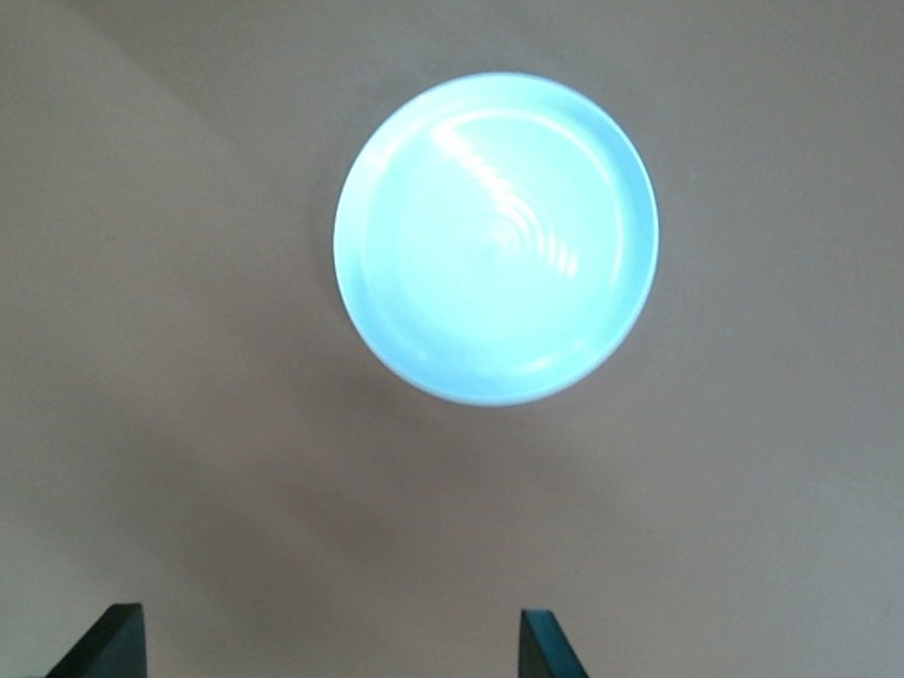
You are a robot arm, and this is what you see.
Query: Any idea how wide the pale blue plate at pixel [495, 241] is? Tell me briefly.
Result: Approximately 18.3 centimetres.
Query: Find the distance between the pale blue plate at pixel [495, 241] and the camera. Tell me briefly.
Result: Estimated at 37.6 centimetres.
